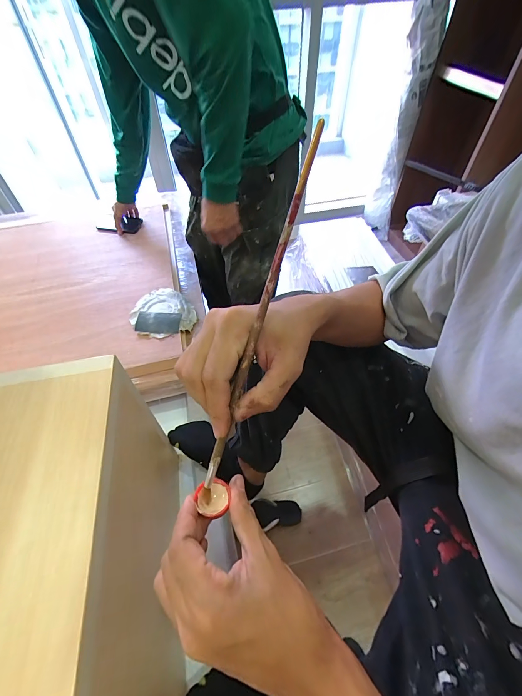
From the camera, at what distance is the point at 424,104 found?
1585mm

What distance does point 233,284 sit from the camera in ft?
3.208

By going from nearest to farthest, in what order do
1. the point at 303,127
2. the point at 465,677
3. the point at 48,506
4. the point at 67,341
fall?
the point at 465,677, the point at 48,506, the point at 303,127, the point at 67,341

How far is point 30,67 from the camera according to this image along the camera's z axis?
1651 millimetres

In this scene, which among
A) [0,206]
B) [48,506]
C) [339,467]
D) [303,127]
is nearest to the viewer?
[48,506]

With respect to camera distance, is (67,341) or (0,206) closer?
(67,341)

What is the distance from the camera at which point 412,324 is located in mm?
409

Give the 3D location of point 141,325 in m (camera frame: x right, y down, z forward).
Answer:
(-0.319, -0.059, 0.820)

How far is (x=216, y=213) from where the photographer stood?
0.670 m

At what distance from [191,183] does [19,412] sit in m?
0.675

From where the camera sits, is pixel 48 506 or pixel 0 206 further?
pixel 0 206

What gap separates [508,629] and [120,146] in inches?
49.64

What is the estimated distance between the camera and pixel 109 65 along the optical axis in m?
0.748

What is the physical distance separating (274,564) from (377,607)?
3.068ft

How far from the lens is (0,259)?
1.059 m

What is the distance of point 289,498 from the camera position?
1032 mm

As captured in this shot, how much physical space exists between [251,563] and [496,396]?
9.17 inches

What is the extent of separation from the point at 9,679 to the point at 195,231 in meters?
1.031

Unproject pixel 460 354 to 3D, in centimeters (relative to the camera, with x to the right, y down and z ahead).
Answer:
(20.4, 0.6, 31.4)

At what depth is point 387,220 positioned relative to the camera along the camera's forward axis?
2011 millimetres

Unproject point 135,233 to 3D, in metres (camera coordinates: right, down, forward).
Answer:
(-0.454, -0.415, 1.115)

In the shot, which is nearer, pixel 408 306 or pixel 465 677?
pixel 465 677

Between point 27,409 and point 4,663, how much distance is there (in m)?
0.252
